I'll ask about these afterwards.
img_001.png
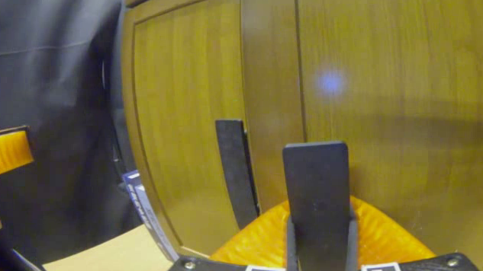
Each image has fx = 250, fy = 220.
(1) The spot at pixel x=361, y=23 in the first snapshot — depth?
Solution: ~4.9 inches
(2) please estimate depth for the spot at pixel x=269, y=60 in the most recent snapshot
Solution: ~5.9 inches
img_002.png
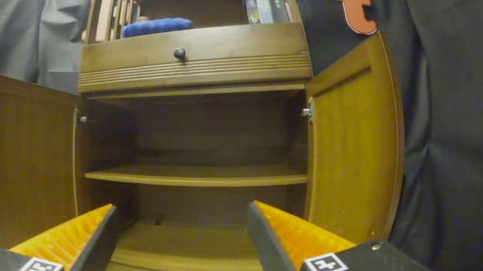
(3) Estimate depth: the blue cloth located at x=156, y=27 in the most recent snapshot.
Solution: ~22.2 inches
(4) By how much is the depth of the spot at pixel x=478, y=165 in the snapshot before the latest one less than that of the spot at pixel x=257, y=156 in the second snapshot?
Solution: 31.9 inches
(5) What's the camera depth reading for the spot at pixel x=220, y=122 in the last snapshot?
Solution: ~36.6 inches
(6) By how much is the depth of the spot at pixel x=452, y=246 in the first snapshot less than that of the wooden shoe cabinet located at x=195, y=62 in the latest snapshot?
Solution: 15.7 inches
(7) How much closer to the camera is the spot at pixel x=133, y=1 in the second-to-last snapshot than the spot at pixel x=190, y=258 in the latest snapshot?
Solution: 11.0 inches
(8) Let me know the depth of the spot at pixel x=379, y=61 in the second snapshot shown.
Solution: ~9.8 inches
